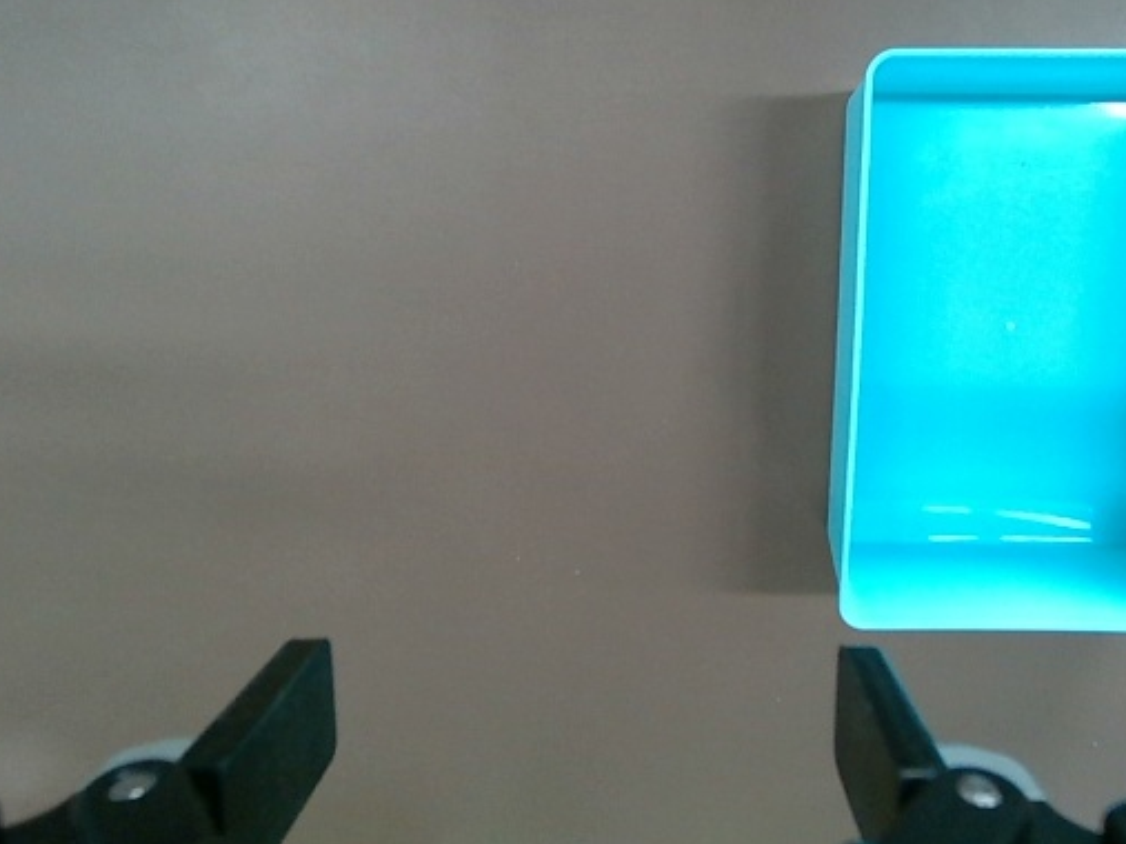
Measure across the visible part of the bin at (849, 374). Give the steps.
Real size ~ 32.1 cm
Edge pixels: (1074, 630), (1096, 49)
Apparent size = sqrt((1096 - 1074)**2 + (630 - 49)**2) = 581 px
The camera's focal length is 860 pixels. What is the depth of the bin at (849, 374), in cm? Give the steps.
Distance = focal length * real size / apparent size = 860 * 32.1 / 581 = 47.5 cm
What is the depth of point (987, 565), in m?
0.57
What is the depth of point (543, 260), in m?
0.56
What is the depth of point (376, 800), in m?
0.64
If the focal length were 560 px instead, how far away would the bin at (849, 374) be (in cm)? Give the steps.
Distance = focal length * real size / apparent size = 560 * 32.1 / 581 = 30.9 cm
